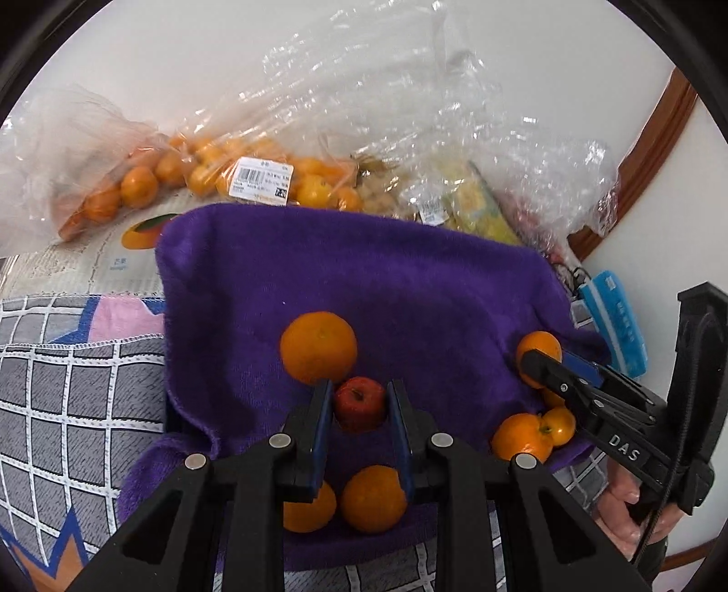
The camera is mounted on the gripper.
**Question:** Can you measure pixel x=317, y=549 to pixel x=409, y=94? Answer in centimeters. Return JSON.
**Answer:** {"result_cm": 33.7}

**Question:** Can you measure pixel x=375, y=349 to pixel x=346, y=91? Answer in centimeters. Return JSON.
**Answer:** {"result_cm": 22.2}

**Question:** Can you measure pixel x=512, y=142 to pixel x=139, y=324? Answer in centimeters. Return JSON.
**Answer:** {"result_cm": 35.3}

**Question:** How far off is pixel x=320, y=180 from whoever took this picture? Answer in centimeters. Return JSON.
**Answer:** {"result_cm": 21.0}

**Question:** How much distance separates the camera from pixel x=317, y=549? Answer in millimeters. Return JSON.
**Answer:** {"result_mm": 85}

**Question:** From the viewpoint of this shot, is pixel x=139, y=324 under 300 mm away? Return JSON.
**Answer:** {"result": true}

